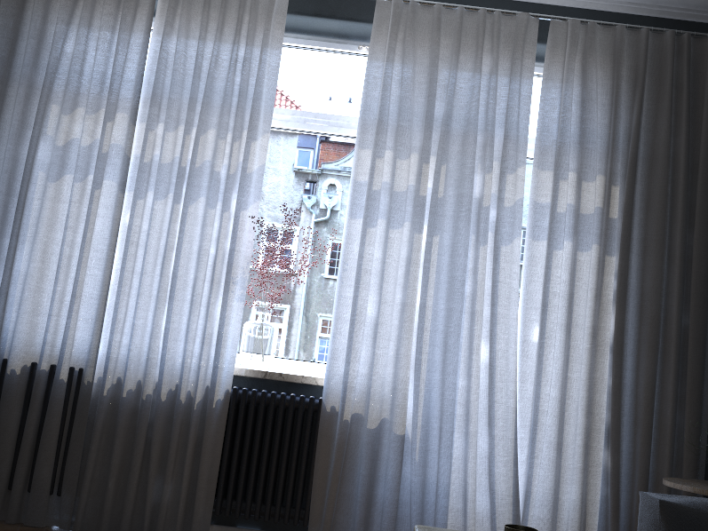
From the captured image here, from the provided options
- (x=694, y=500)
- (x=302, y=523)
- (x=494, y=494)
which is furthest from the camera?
(x=302, y=523)

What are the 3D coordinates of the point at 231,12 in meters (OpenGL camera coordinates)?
(-0.63, 1.29, -4.02)

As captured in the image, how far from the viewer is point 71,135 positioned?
3.96m

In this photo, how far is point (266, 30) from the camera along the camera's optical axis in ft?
13.0

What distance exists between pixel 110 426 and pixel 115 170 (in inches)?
49.1

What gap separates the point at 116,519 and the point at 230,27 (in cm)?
246

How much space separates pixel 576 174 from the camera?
388cm

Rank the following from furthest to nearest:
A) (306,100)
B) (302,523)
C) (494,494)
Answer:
(306,100)
(302,523)
(494,494)

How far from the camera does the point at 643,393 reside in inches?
145

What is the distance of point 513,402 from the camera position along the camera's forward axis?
3.69 meters

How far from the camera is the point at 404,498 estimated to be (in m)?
3.65

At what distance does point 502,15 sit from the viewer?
4003 millimetres

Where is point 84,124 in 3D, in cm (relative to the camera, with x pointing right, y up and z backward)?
(-134, 70, -394)

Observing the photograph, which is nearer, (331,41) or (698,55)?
(698,55)

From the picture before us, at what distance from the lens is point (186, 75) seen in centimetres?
397

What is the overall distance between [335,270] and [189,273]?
80cm

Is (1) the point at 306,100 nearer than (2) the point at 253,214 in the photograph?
No

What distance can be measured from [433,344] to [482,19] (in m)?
1.65

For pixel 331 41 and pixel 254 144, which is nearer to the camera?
pixel 254 144

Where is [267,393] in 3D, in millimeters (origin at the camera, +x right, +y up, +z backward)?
(-415, -619, -3811)

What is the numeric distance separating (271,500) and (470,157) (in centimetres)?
189

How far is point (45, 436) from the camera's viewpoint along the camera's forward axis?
368 centimetres

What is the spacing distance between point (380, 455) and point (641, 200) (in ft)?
5.84
